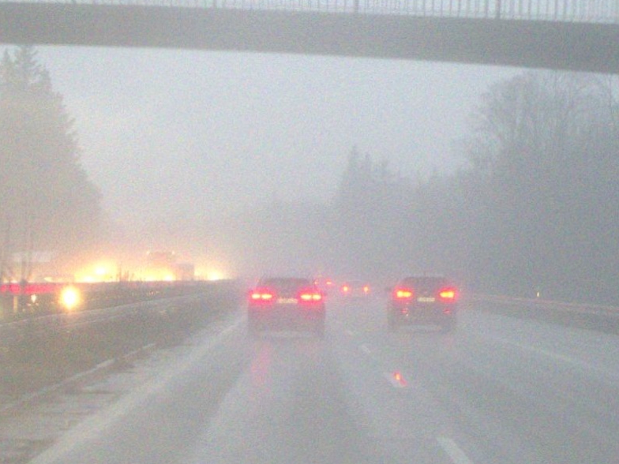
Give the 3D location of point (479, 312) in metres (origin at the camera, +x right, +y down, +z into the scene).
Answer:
(4.79, 2.24, 75.94)

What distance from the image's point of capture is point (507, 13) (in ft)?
139

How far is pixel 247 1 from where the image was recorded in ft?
139

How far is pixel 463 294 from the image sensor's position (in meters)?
75.9

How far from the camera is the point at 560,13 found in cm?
4231

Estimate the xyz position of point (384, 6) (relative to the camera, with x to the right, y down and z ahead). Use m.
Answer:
(1.17, -3.49, 42.21)

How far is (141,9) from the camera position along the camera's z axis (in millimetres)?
42317

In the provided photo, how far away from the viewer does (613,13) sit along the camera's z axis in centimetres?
4233

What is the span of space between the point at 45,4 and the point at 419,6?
582 cm

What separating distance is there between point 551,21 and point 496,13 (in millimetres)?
868

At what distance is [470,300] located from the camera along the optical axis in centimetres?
7592

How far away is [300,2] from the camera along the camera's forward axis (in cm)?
4250

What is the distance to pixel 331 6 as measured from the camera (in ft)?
139

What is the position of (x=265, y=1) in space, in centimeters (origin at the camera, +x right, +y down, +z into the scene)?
(-69, -357, 4245)

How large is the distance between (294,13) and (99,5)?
3.05 metres

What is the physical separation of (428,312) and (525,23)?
112 ft
